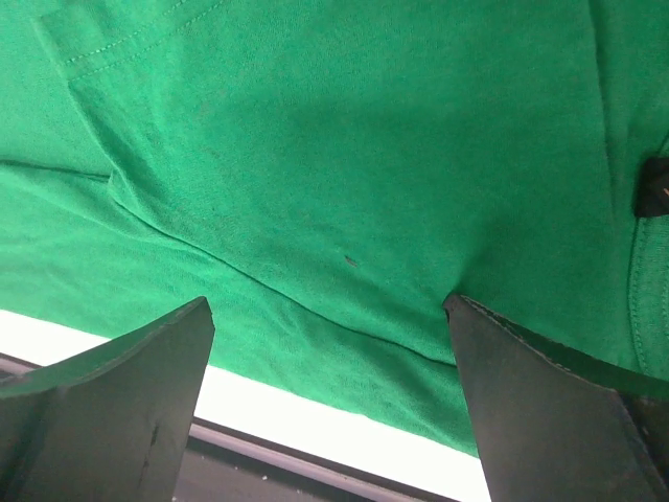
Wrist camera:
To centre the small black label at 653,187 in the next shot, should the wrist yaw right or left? Right.
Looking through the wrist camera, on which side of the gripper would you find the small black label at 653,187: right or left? Right.
